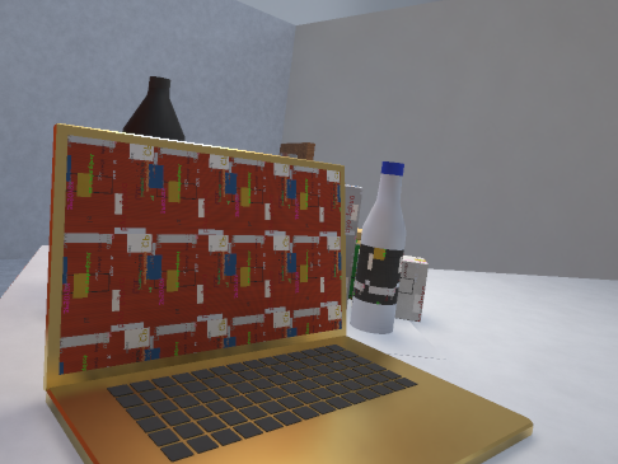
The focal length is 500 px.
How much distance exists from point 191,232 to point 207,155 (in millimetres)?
78

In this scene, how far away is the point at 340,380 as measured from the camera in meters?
0.477

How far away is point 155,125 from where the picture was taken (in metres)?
0.660

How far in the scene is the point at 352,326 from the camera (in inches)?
27.45

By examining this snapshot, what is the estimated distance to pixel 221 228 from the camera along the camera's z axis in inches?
19.45

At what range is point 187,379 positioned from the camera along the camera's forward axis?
1.415 ft

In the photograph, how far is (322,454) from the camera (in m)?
0.352

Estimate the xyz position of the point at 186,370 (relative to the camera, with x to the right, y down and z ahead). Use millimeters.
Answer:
(-112, 124, 451)

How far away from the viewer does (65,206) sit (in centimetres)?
39.0

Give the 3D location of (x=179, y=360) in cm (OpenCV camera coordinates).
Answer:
(-12.0, 11.8, 46.1)

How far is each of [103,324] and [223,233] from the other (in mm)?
142

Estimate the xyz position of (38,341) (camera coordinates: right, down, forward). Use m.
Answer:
(-0.275, 0.110, 0.497)

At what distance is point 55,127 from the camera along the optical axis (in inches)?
15.29

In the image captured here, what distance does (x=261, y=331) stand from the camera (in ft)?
1.728
